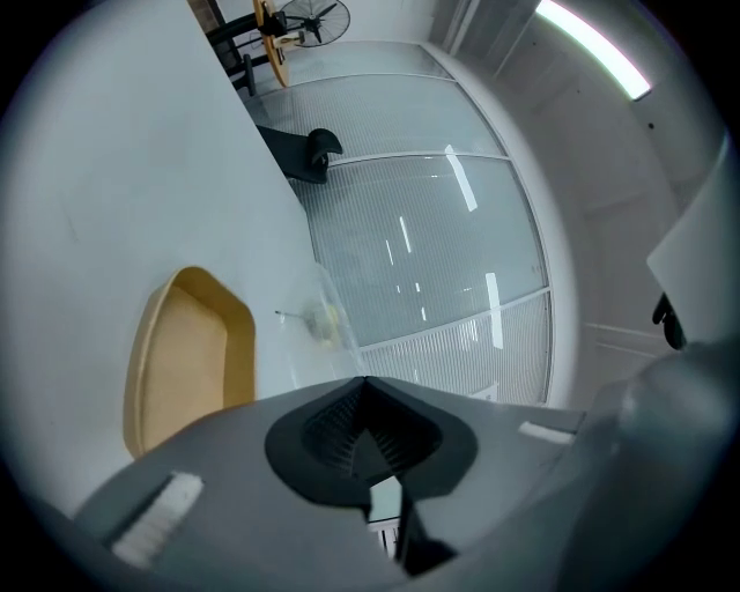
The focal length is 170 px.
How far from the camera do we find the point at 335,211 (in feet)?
3.05

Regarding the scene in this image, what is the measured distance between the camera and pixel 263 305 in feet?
0.97

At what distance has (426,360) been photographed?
96.0 centimetres

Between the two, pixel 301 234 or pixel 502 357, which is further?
pixel 502 357

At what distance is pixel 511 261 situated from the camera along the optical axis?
101.4 cm

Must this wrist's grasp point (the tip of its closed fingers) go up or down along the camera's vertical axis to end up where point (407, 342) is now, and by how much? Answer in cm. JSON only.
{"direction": "down", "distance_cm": 22.8}

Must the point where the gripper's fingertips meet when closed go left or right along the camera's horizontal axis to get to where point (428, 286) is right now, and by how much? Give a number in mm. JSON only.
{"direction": "right", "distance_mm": 337}

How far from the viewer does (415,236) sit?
3.148ft

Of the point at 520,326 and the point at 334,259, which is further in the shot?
the point at 520,326

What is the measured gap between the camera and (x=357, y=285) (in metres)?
0.93

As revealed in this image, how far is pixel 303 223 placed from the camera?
2.550 ft

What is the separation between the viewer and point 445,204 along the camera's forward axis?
0.98 meters

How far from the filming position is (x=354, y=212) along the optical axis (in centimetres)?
93.7

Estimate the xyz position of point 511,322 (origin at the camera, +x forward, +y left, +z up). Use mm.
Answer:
(1011, -1006, -204)

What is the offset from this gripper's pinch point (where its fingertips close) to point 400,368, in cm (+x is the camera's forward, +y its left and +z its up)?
(83.8, -18.1, -38.1)

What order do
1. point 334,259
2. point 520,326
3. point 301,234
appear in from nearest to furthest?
point 301,234 → point 334,259 → point 520,326

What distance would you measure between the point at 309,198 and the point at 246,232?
78.7 centimetres

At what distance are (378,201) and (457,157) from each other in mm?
731

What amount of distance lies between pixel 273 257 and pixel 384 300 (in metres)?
0.65

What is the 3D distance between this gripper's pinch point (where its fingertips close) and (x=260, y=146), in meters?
0.61

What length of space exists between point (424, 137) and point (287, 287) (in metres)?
1.38

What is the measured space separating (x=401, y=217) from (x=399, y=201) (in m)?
0.11

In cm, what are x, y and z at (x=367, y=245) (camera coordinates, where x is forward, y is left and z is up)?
(94.0, 0.4, 26.1)

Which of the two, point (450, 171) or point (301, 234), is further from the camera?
point (450, 171)

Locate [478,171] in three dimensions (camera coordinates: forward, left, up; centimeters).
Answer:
(100.1, -80.9, 89.2)

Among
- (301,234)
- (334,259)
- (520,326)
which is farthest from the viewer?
(520,326)

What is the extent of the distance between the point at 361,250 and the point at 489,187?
1.07 m
